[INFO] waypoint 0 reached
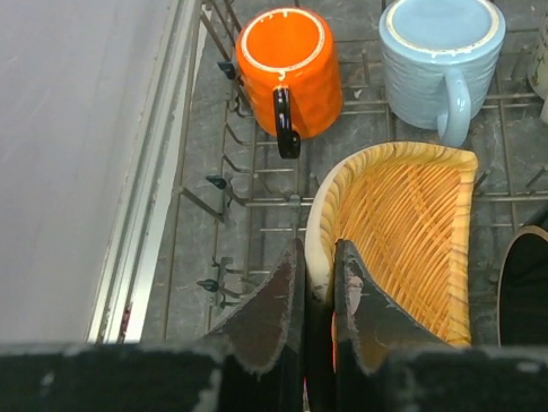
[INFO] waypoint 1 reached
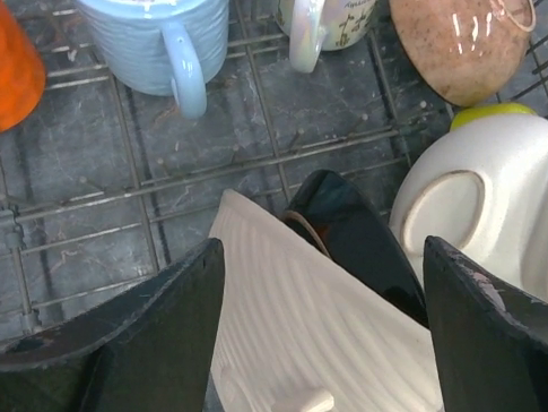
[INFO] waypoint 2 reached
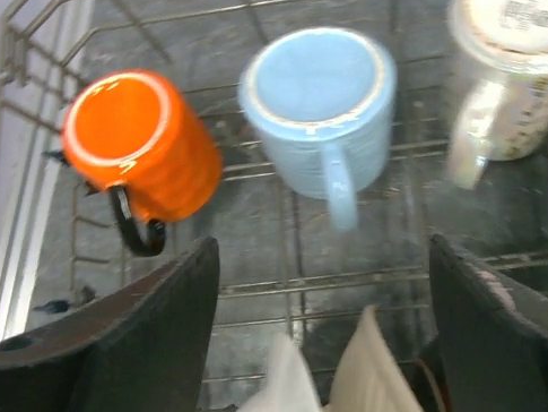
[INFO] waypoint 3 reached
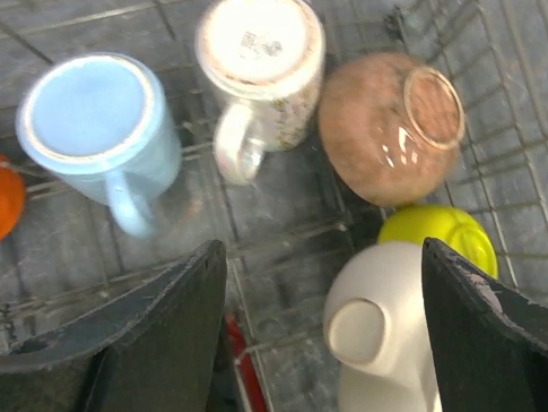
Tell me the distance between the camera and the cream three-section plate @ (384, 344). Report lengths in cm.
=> about 32.3 centimeters
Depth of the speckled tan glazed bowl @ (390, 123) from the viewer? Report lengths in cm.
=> about 34.3 centimeters
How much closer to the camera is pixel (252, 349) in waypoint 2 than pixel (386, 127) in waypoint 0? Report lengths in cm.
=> 8.2 centimeters
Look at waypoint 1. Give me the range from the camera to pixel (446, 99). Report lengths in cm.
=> about 35.5 centimeters
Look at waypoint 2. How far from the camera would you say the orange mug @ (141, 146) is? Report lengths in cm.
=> about 32.2 centimeters
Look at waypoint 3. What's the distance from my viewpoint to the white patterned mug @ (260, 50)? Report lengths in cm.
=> about 32.7 centimeters
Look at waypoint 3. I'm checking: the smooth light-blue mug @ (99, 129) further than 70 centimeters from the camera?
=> nope
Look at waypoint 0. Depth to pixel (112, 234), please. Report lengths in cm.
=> about 56.7 centimeters
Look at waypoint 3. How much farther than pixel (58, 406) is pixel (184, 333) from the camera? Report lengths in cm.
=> about 4.6 centimeters
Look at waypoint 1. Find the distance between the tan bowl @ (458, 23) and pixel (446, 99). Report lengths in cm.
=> about 5.9 centimeters
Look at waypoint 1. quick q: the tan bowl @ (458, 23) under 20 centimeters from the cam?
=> nope
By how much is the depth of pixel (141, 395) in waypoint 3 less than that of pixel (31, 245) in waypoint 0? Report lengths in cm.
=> 37.5 centimeters
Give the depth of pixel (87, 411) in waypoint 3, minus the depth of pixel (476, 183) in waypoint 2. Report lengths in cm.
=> -32.7 centimeters
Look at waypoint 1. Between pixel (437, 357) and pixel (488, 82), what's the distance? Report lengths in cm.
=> about 27.5 centimeters
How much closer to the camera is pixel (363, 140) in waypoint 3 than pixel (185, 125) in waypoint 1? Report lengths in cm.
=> 7.1 centimeters
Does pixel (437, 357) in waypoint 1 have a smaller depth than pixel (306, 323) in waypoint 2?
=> yep
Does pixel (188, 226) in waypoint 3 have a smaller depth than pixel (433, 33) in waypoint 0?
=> nope
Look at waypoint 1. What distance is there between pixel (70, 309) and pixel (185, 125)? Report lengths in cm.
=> about 17.0 centimeters
